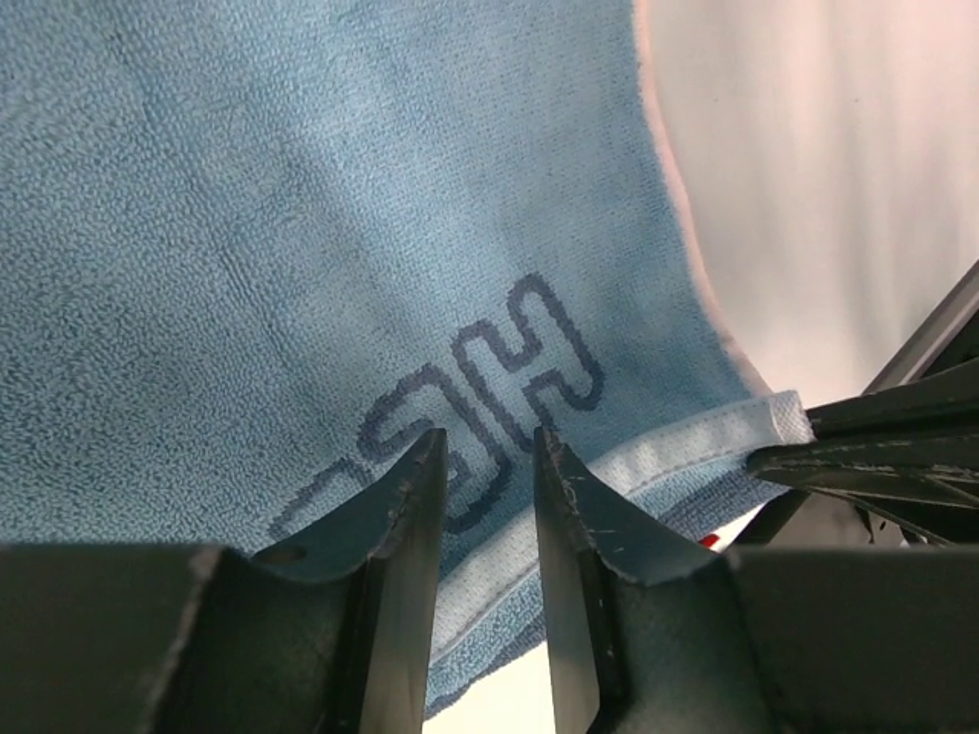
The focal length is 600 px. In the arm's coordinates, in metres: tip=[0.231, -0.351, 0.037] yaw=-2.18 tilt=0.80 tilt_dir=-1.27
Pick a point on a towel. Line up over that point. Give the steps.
Towel: at (311, 233)
Going straight down, the gripper lands at: (453, 415)
Error right in the image ~ -0.034 m
Error up in the image ~ 0.048 m
Image right, in the arm's axes = (cos(yaw), sin(yaw)) = (cos(-2.18), sin(-2.18)) = (-0.572, -0.820)
Image up, in the arm's axes = (-sin(yaw), cos(yaw)) = (0.820, -0.572)
Move = error right * image right + error up * image up = -0.034 * (-0.572, -0.820) + 0.048 * (0.820, -0.572) = (0.059, 0.000) m
Goal = tip + move = (0.231, -0.351) + (0.059, 0.000) = (0.290, -0.351) m
Length of the move = sqrt(0.059**2 + 0.000**2) = 0.059 m
Lined up before the move (within 0.02 m)? 0.059 >= 0.02, so no
